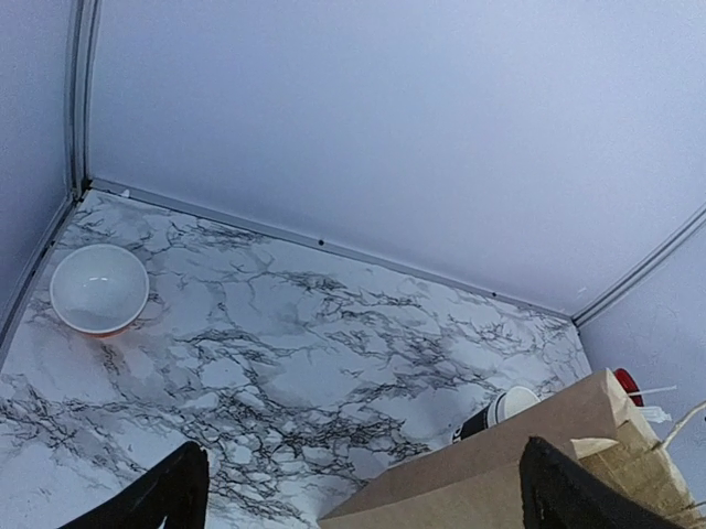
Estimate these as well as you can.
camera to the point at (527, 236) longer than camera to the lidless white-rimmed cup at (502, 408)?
yes

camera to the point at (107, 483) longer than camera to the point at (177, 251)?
no

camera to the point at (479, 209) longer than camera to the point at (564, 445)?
yes

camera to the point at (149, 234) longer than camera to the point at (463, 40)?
yes

